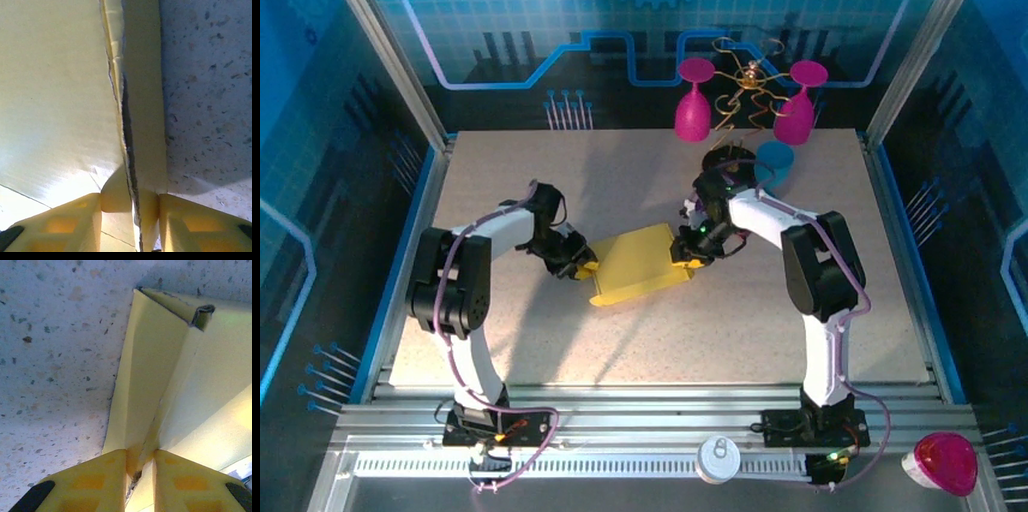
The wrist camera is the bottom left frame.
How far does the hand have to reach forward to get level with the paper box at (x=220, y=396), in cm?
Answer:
1.3 centimeters
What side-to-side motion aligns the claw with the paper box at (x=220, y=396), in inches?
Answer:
right 1.4 inches
